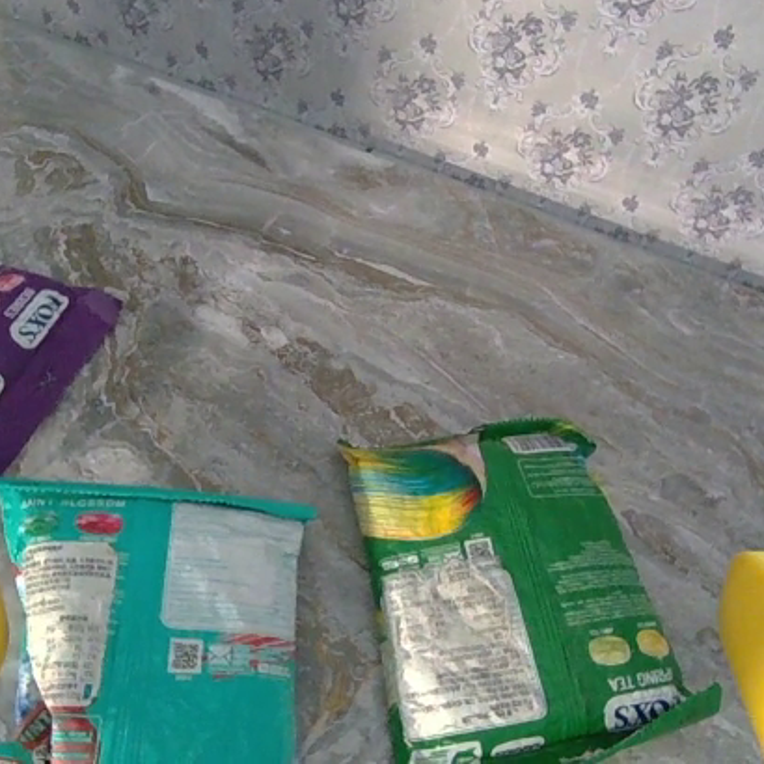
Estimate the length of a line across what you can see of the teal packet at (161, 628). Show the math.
Physical size ~ 9.9 cm
Endpoints: (27, 622), (293, 635)
Size in the image = sqrt((293 - 27)**2 + (635 - 622)**2) = 266 px
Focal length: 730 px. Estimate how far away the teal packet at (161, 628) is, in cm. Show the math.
Distance = focal length * physical size / size in the image = 730 * 9.9 / 266 = 27.2 cm
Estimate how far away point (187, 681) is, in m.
0.260
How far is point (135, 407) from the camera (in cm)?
37.0
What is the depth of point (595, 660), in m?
0.294
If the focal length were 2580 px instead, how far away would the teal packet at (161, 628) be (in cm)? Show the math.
Distance = focal length * physical size / size in the image = 2580 * 9.9 / 266 = 96.0 cm
